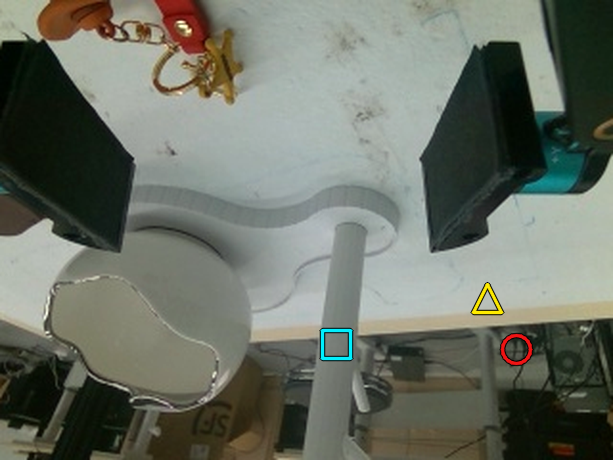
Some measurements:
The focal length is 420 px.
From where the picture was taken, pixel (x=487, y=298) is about 33 cm away.
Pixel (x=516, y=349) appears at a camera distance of 181 cm.
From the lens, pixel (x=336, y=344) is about 22 cm away.
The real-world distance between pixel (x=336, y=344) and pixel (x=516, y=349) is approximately 190 cm.
